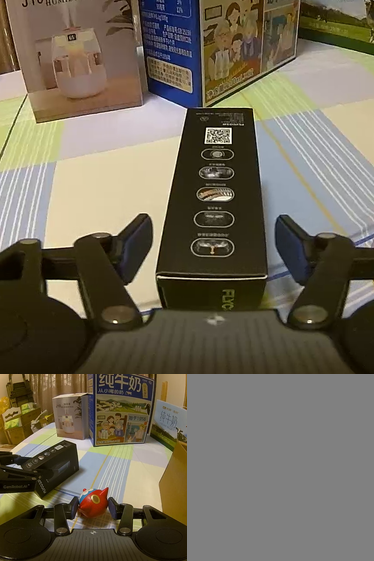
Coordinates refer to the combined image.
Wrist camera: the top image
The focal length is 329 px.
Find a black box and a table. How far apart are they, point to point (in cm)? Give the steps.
Black box: at (211, 196), depth ≈ 14.4 cm
Table: at (56, 170), depth ≈ 28.2 cm
Difference across the image ≈ 14.7 cm
Depth difference = 28.2 − 14.4 = 13.8 cm
Distance = √(difference across the image² + depth difference²) = √(14.7² + 13.8²) = 20.2 cm
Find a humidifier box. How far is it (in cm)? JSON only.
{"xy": [79, 30], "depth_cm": 30.4}
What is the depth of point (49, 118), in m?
0.35
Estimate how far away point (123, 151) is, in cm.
30.7
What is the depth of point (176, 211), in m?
0.14
